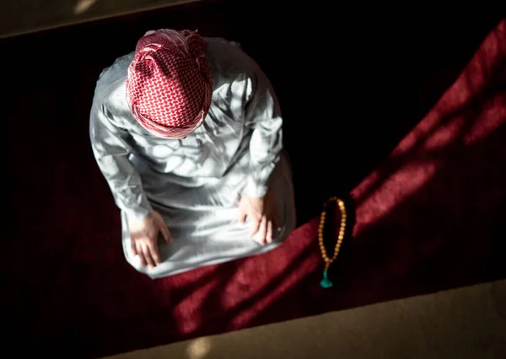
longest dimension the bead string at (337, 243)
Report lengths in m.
I'd put the bead string at (337, 243) at 0.30 metres.
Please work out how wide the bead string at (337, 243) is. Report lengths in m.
0.08 metres, roughly.
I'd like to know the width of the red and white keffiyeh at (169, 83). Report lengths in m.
Probably around 0.19 metres.
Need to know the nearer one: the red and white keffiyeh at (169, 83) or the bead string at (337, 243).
The red and white keffiyeh is nearer.
